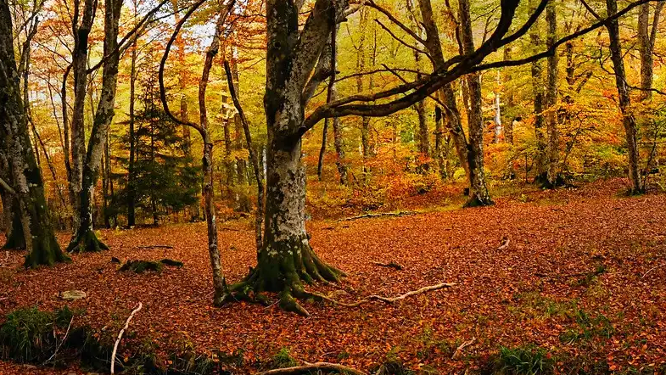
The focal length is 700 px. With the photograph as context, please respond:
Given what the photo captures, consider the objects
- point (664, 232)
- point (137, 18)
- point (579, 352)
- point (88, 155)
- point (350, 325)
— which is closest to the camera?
point (579, 352)

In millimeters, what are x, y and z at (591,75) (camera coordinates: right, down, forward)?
(7940, -3574, 22045)

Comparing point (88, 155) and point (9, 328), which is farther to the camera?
point (88, 155)

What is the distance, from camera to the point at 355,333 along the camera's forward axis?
315 inches

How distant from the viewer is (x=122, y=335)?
837 centimetres

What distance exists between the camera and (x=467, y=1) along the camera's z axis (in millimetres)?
19545

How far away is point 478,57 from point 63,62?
89.6 ft

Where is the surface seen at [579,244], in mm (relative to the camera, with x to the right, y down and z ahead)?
(3590, 774, 10827)

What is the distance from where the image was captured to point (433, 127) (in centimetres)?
3245

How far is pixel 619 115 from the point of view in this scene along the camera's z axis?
1943cm

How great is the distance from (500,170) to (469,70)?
19594 millimetres

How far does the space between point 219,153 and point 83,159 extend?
14208mm

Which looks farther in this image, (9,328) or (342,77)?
(9,328)

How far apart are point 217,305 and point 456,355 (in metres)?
3.31

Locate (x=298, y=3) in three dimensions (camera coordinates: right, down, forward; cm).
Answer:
(-45, -235, 865)

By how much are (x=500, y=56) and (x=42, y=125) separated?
72.9 ft

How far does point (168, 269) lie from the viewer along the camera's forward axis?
39.2ft

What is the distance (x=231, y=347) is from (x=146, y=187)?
17129mm

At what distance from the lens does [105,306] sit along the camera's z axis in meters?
9.54

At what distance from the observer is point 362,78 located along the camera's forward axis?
29.2 meters

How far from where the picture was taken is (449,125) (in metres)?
20.2

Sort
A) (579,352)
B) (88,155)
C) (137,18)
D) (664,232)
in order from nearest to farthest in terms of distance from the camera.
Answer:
(579,352), (664,232), (88,155), (137,18)

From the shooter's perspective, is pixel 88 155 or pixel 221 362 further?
pixel 88 155
